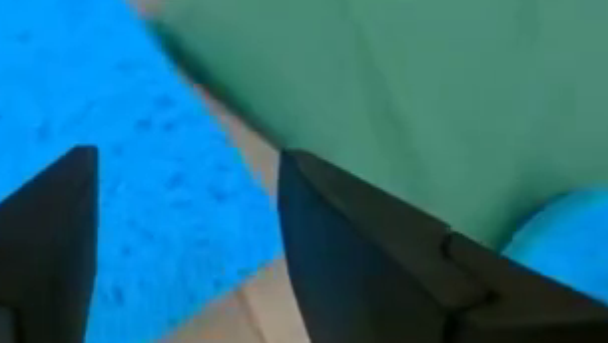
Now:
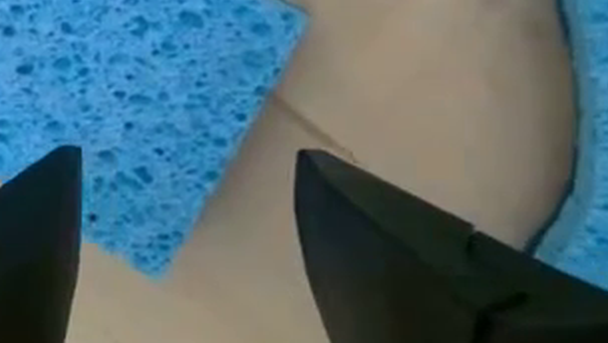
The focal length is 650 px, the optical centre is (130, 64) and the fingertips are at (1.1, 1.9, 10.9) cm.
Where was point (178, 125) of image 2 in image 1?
[167, 270]
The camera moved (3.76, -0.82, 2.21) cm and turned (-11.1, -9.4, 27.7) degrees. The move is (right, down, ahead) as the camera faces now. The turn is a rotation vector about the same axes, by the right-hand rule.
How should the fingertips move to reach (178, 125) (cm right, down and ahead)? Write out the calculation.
Match in image 1: (167, 270)
Lens distortion: small
With the camera's turn undone = (167, 270) rotated by (11.1, 9.4, -27.7) degrees = (331, 81)
Disparity in x = 331 - 178 = 153 px
Pixels from centre = 331 - 130 = 201 px
Depth = (focal length * move right - pixels from centre * move ahead) / disparity = (650 * 3.76 - 201 * 2.21) / 153 = (2444 - 444.21) / 153 = 1999.79 / 153 = 13.1 cm
Right of the camera = (x - centre x) * depth / focal length = (178 - 130) * 13.1 / 650 = 1.0 cm
Down from the camera = (y - centre y) * depth / focal length = (125 - 64) * 13.1 / 650 = 1.2 cm
Offset = (right, down, depth) - fingertips = (1.0, 1.2, 13.1) - (1.1, 1.9, 10.9) = (-0.1, -0.7, 2.2) cm
Between the fingers? no
